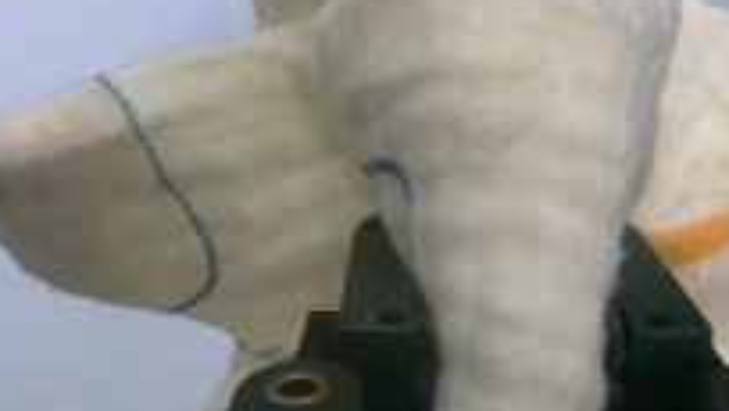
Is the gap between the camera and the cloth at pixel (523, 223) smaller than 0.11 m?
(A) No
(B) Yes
B
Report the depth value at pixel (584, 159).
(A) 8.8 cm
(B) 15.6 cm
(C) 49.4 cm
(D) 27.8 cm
A
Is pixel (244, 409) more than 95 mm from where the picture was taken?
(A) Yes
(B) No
B
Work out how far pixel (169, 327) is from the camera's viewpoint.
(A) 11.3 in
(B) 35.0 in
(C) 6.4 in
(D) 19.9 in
A
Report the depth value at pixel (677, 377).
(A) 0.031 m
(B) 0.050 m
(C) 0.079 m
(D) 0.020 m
C
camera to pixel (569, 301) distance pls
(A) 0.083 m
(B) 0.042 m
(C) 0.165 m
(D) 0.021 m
A
